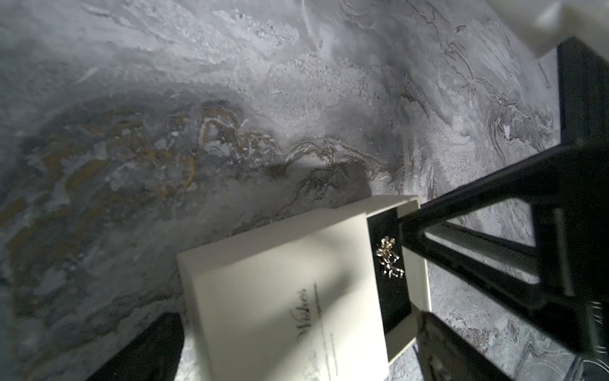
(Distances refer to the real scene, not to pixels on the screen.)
Prompt: How far is point (376,355) away from point (69,9)? Roughly is fine. Use a full sentence.
Response: The direct distance between point (376,355) and point (69,9) works out to 7 inches.

Prompt: How far is point (63,197) away from point (189,333)? Roughly is fine. Use a full sentence.
Response: The direct distance between point (63,197) and point (189,333) works out to 3 inches.

Prompt: How far is point (63,156) away from point (328,139)? Roughly is fine. Use a full sentence.
Response: The direct distance between point (63,156) and point (328,139) works out to 5 inches.

Prompt: Estimate the distance between the camera and point (328,139). Roughly is fine. Use a full sentence.
Response: Point (328,139) sits 6 inches from the camera.

